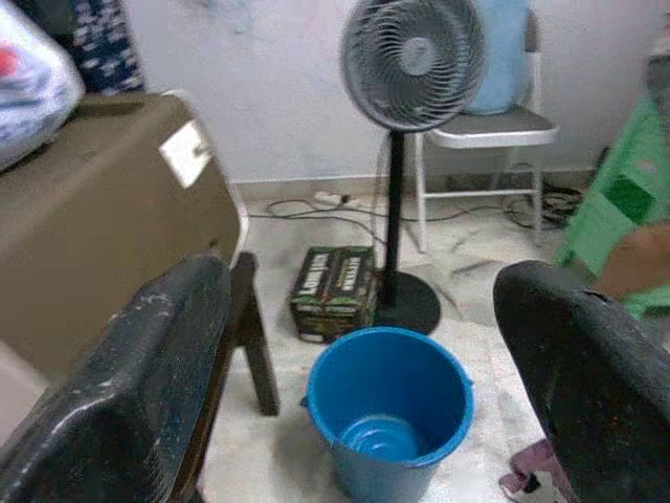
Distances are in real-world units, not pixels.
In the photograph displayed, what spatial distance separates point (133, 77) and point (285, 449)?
3.518 feet

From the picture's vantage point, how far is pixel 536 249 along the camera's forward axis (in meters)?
1.37

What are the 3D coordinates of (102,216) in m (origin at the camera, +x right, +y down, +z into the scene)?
(-0.172, -0.026, 0.311)

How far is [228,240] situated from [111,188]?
0.19m

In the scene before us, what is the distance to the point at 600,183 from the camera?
112.4cm

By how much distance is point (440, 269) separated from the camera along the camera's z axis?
129.8 cm

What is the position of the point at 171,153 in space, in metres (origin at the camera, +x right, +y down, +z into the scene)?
(-0.164, -0.097, 0.421)

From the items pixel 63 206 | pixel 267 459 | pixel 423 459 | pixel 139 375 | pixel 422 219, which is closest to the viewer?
pixel 139 375

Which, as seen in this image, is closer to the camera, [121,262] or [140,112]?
[121,262]

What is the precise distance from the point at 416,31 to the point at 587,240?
799 millimetres

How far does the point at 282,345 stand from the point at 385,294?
29.6 centimetres

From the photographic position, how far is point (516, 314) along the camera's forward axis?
91 millimetres

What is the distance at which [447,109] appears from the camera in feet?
2.43

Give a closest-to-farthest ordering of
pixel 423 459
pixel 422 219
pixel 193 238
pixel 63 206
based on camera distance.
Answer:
1. pixel 63 206
2. pixel 193 238
3. pixel 423 459
4. pixel 422 219

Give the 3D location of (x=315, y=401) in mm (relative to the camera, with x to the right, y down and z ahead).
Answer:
(-37, 251, 719)

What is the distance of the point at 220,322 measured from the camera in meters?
0.10

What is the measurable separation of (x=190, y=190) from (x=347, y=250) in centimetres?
71.5

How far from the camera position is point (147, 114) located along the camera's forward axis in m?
0.42

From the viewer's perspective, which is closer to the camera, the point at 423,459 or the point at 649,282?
the point at 423,459

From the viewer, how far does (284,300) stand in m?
1.21

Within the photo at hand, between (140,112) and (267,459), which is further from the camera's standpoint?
(267,459)

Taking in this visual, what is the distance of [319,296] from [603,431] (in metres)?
0.95

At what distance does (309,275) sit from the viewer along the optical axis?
1075mm
